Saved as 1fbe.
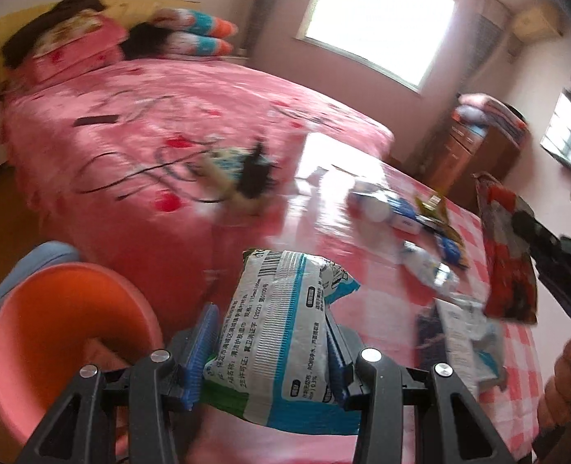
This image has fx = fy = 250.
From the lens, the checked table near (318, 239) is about 0.267 meters away.
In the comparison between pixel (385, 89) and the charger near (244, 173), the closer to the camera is the charger near (244, 173).
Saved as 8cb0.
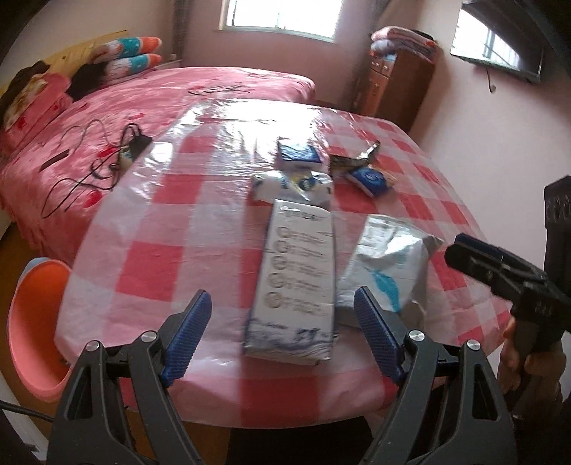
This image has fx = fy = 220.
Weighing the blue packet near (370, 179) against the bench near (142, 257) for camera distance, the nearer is the bench.
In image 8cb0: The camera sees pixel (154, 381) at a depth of 0.046 meters.
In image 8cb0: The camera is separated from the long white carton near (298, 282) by 0.146 meters.
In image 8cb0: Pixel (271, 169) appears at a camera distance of 0.284 meters.
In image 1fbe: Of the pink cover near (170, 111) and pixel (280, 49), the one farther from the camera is pixel (280, 49).
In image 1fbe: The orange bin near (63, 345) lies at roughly 0.227 meters from the camera.
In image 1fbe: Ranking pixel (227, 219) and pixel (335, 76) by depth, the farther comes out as pixel (335, 76).
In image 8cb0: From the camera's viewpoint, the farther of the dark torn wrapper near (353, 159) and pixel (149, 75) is pixel (149, 75).
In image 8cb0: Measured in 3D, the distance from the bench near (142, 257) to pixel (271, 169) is 0.193 meters.
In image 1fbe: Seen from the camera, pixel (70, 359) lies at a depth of 0.239 meters.
